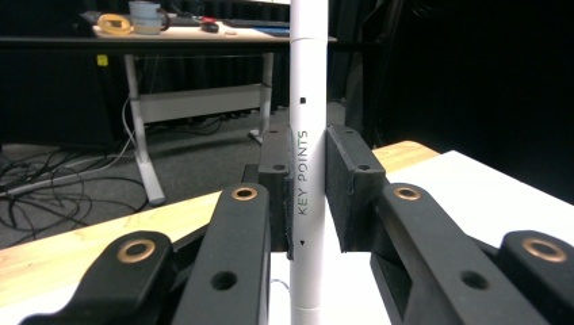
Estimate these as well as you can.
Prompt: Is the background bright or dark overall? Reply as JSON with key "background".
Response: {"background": "dark"}

Prompt: How much distance separates the camera from the pen located at x=307, y=168? A rough figure will do.
Response: roughly 11 centimetres

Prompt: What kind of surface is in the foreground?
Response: A light wooden table with white sheets

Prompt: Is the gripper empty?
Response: No, it's holding something.

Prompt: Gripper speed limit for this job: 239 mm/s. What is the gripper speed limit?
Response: The gripper speed limit is 239 mm/s.

Prompt: The surface at x=85, y=92: more than 90 centimetres from the lens or not?
Response: yes

